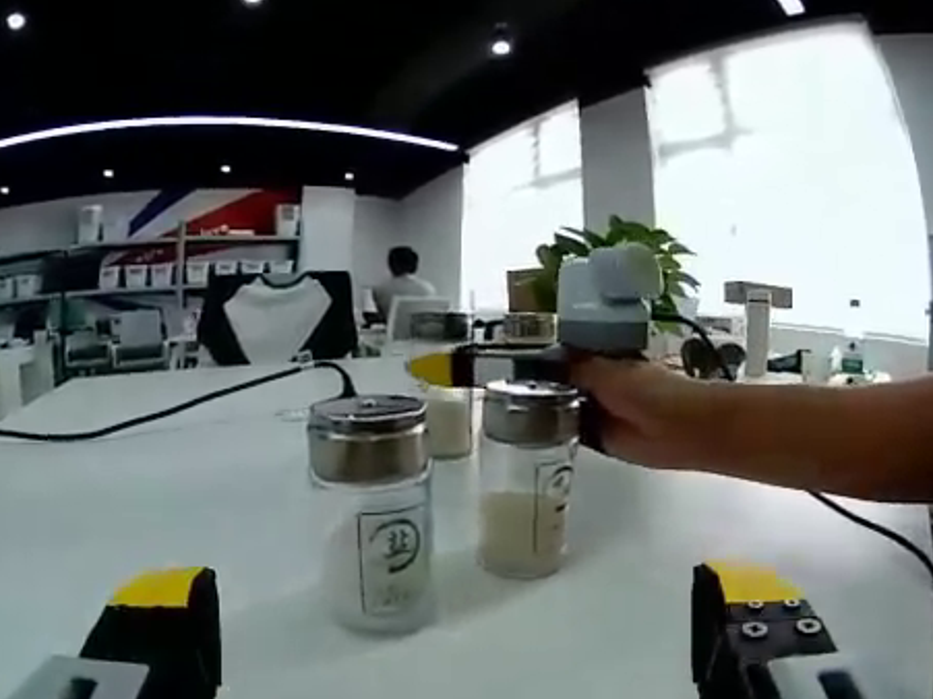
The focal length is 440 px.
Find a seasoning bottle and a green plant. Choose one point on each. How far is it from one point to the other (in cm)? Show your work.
Seasoning bottle: at (530, 416), depth ≈ 18.3 cm
Green plant: at (572, 240), depth ≈ 96.1 cm
Gap in the image plane ≈ 41.8 cm
Depth gap = 96.1 - 18.3 = 77.8 cm
Straight-line distance = √(gap in the image plane² + depth gap²) = √(41.8² + 77.8²) = 88.3 cm
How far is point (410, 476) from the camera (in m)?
0.145
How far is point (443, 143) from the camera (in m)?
3.796
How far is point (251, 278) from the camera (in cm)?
116.2
